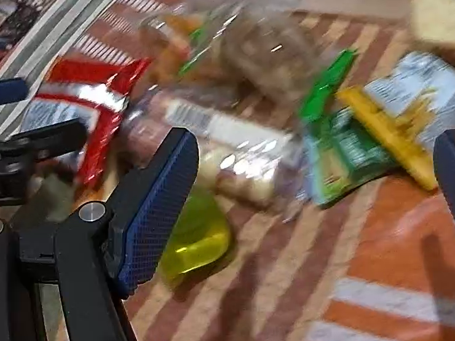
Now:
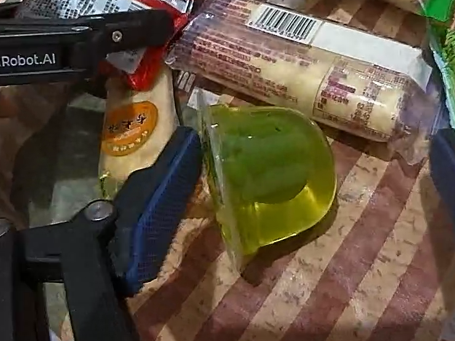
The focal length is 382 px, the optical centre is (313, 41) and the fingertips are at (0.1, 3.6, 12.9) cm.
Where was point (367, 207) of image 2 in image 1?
[257, 249]
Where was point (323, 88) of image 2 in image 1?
[219, 168]
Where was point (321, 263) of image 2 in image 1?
[224, 286]
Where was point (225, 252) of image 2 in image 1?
[160, 280]
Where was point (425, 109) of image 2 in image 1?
[295, 179]
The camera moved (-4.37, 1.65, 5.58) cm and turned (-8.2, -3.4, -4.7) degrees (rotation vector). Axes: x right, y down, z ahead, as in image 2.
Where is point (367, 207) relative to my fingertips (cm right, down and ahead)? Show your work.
In image 1: (257, 249)
Lens distortion: too large to triangulate
Estimated depth ≈ 12.3 cm
Right of the camera ≈ 1.9 cm
Down from the camera ≈ 5.8 cm
From the fingertips = (right, down, depth) - fingertips = (1.9, 5.8, 12.3) - (0.1, 3.6, 12.9) = (1.8, 2.2, -0.6) cm
Is that point where the fingertips would close? no
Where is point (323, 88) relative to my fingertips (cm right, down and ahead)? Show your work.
In image 1: (219, 168)
Lens distortion: too large to triangulate
Estimated depth ≈ 13.9 cm
Right of the camera = (x - centre x) · depth / focal length = (323 - 313) · 13.9 / 382 = 0.4 cm
Down from the camera = (y - centre y) · depth / focal length = (88 - 41) · 13.9 / 382 = 1.7 cm
From the fingertips = (right, down, depth) - fingertips = (0.4, 1.7, 13.9) - (0.1, 3.6, 12.9) = (0.3, -1.9, 1.0) cm
Is that point where the fingertips would close? maybe
